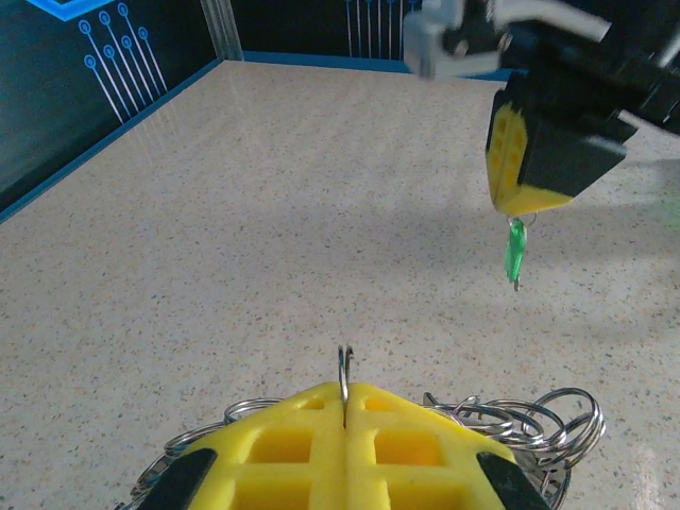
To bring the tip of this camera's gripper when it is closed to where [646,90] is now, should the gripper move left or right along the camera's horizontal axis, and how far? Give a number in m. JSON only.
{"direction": "right", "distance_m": 0.126}

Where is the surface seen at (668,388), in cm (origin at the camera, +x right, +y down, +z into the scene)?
(22.1, 9.0, 27.5)

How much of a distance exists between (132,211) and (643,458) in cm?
50.3

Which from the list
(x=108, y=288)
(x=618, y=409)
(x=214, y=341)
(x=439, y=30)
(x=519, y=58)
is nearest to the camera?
(x=439, y=30)

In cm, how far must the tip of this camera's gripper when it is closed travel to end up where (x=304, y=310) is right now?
25.8

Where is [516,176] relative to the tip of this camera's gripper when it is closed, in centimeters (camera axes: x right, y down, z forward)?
(9.5, -7.7, 13.2)

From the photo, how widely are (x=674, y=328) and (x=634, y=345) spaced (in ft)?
0.119

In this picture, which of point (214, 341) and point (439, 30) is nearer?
point (439, 30)

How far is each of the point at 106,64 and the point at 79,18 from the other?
0.063m

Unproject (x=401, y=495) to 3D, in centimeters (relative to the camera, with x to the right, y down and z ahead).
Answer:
(0.9, 3.5, 5.9)

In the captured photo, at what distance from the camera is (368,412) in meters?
0.076

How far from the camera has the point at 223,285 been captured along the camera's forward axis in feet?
1.235

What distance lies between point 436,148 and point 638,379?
31.8 centimetres

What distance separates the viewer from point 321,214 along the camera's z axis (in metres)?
0.433

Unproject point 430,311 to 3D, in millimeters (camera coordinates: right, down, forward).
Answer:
(74, 47, 336)

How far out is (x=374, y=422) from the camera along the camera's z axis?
7.2 cm

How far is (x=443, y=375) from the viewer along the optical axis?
0.298 meters

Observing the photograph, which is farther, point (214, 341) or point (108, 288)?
point (108, 288)

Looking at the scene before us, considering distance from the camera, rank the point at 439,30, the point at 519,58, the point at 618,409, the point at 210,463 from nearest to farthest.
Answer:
the point at 210,463 → the point at 439,30 → the point at 519,58 → the point at 618,409

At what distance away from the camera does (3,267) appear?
42.2 cm

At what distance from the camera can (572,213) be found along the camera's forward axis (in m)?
0.399

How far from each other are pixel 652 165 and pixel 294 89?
0.485 m

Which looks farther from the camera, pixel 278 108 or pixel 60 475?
pixel 278 108

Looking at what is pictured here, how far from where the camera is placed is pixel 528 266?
1.179ft

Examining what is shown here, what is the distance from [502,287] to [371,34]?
53.8cm

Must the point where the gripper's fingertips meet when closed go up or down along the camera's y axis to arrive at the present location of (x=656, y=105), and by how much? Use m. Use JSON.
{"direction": "up", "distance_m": 0.097}

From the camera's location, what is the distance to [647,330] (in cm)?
30.5
